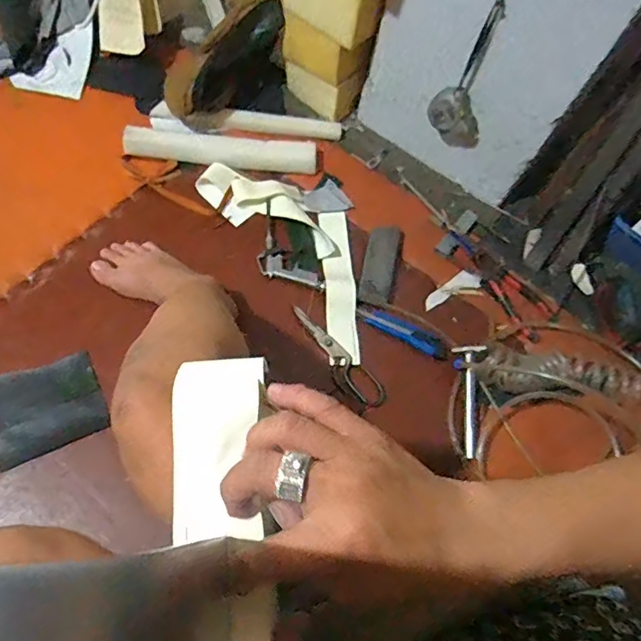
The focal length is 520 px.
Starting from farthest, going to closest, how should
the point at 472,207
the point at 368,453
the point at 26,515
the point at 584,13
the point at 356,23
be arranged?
the point at 472,207 → the point at 356,23 → the point at 584,13 → the point at 26,515 → the point at 368,453

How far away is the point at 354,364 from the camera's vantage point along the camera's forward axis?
2.703 ft

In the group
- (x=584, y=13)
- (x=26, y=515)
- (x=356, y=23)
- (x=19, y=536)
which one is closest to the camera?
(x=19, y=536)

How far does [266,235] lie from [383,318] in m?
0.244

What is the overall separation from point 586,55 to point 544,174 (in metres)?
0.193

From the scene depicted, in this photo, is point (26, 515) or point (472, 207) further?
point (472, 207)

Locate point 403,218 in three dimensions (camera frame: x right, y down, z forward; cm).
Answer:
(14.5, -17.8, 98.7)

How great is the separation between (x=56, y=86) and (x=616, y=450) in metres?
1.160

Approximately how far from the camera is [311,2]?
0.915m

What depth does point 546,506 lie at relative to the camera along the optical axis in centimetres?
30.5

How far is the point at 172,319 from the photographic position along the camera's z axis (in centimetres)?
48.4

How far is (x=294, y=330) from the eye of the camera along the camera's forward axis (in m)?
0.836

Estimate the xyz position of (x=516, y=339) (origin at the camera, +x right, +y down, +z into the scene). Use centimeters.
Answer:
(32.1, 3.6, 90.3)

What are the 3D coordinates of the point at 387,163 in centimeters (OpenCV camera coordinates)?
(11.9, -28.5, 102.6)

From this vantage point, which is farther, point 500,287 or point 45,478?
point 500,287

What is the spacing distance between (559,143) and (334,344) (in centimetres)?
49.2

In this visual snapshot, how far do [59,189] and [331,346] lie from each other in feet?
1.838

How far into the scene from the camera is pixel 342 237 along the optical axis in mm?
925

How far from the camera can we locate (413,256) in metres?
0.946

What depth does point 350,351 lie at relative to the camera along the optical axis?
0.829 m

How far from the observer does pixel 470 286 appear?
931 mm

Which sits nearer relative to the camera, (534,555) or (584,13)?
(534,555)

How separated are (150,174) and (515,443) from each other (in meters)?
0.757
